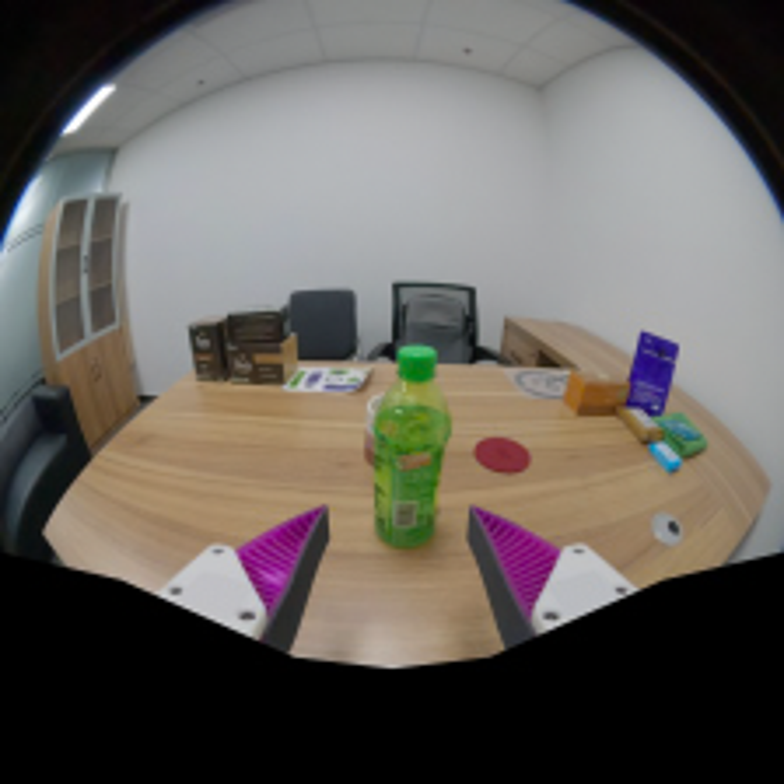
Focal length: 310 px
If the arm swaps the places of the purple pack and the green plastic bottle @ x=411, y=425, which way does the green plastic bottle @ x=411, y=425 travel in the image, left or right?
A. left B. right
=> B
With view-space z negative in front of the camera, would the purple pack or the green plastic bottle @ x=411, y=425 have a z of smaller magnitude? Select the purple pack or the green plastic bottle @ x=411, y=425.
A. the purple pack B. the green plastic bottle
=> B
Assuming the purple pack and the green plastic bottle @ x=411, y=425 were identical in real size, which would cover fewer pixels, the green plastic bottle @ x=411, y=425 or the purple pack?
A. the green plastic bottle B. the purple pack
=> B
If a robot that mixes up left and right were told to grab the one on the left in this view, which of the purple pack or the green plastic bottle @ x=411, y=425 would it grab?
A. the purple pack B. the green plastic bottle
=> A
